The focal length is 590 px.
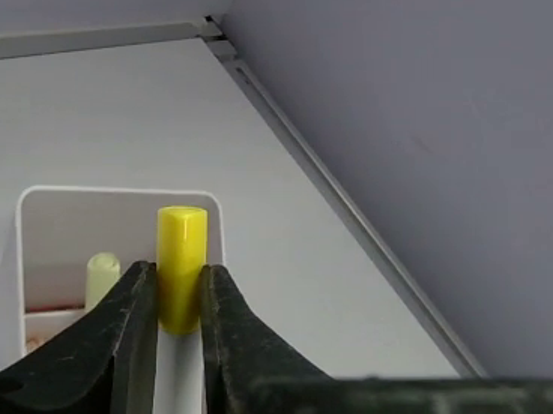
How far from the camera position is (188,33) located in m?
0.604

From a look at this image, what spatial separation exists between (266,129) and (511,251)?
23.3 centimetres

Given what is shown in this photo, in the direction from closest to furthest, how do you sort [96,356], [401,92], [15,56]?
[96,356], [15,56], [401,92]

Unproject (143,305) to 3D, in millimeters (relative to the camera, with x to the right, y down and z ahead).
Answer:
(-26, 19, 112)

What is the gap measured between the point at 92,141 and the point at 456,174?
1.000 feet

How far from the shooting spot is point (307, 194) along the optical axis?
1.733ft

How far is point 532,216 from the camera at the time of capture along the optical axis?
0.488 metres

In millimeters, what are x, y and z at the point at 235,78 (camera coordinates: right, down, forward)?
(-44, -132, 605)

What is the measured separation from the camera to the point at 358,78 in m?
0.563

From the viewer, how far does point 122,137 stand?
17.96 inches

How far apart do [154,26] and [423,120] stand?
0.902 feet

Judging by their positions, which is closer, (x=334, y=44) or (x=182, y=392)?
(x=182, y=392)

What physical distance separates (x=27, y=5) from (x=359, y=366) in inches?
15.44

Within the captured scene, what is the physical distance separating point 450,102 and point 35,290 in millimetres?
372

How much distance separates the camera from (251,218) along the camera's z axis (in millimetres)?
475

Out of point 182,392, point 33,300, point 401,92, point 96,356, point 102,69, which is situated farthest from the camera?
point 401,92

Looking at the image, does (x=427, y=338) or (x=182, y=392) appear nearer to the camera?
(x=182, y=392)

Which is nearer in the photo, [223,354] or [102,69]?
[223,354]

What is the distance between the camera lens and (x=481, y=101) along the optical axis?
1.615 feet

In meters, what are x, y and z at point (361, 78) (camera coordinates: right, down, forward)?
(0.077, -0.119, 0.562)

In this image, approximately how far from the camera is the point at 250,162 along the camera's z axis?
51.5 cm

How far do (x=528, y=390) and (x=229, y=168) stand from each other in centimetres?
46.8

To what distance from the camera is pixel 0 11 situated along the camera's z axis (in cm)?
45.4
